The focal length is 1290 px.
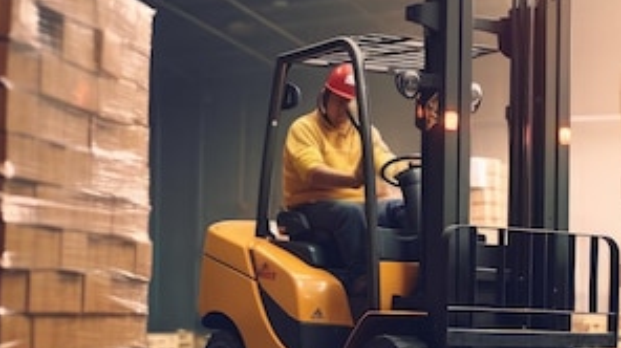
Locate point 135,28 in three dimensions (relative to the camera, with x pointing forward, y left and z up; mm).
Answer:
(4162, 550, 459)

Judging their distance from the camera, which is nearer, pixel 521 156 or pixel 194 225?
pixel 521 156

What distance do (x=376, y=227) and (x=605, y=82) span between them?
1186 centimetres

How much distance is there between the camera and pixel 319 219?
6.91 m

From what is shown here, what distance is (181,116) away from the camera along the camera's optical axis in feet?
73.1

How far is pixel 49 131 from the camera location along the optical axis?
11.8 ft

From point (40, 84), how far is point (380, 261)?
3.26 m

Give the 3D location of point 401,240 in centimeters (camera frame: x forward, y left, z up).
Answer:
(665, -47, -34)

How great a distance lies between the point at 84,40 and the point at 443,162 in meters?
2.83

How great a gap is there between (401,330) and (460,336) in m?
0.48

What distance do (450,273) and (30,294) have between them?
3.01 m

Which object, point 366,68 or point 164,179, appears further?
point 164,179

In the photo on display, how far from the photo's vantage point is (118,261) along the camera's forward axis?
3972 mm

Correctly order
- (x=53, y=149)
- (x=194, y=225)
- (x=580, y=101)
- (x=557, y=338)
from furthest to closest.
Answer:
(x=194, y=225) > (x=580, y=101) > (x=557, y=338) > (x=53, y=149)

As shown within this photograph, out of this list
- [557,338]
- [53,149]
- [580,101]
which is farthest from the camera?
[580,101]

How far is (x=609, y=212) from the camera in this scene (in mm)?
17905

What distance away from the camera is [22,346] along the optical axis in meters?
3.42

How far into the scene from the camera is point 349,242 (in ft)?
22.0

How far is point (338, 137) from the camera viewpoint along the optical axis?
22.7 feet

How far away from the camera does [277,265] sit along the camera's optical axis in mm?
6853

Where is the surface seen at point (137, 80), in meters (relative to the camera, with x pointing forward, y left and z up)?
(4.14, 0.54, 0.29)

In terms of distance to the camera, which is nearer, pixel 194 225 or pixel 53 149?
pixel 53 149

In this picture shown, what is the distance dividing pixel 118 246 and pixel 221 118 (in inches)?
716
